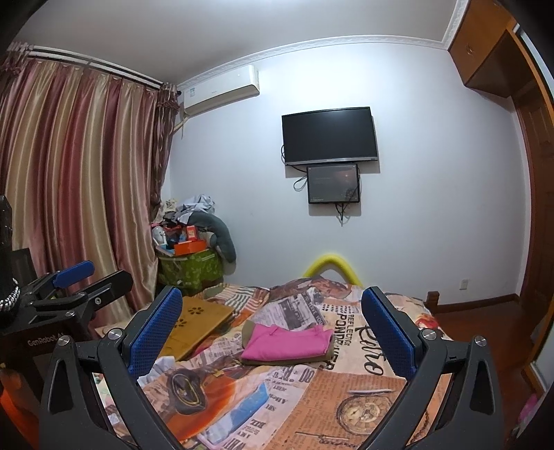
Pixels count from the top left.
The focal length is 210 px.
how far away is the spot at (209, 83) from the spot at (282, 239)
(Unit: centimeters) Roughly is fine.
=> As the crow flies, the spot at (282, 239) to the spot at (209, 83) is 172 cm.
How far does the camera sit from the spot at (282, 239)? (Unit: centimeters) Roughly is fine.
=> As far as I can tell, the spot at (282, 239) is 184 cm from the camera.
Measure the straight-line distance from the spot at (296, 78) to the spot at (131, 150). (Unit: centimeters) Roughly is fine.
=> The spot at (131, 150) lies at a distance from the spot at (296, 78) of about 169 cm.
